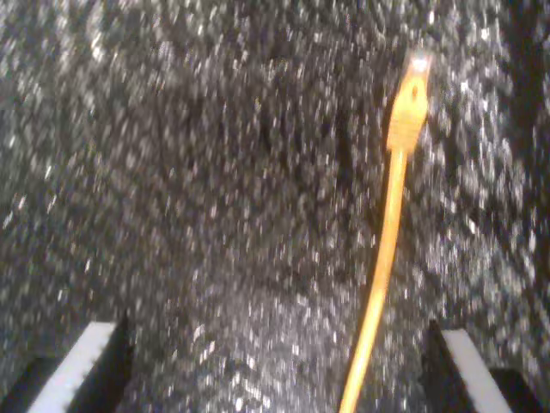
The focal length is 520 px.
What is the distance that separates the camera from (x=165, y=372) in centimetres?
23.5

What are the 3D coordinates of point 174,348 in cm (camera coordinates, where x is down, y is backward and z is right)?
(6.4, -23.3, -4.7)

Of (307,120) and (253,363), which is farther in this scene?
(253,363)

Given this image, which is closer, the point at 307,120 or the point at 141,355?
the point at 307,120

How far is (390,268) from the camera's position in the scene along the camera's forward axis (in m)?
0.22

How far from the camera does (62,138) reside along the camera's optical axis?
21.4 centimetres

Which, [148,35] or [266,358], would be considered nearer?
[148,35]

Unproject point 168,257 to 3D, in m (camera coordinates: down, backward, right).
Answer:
(0.023, -0.224, -0.048)

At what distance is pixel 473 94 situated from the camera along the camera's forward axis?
0.21 meters

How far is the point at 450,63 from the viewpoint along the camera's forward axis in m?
0.21

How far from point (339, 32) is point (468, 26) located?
0.05 metres

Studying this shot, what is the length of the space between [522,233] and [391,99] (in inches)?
3.13

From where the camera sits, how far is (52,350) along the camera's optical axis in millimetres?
232

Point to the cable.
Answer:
[388,233]

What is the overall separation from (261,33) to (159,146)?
0.06m

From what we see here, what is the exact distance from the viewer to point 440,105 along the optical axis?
8.28 inches

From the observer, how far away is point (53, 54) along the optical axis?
0.682 feet

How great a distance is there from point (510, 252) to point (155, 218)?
0.495 feet
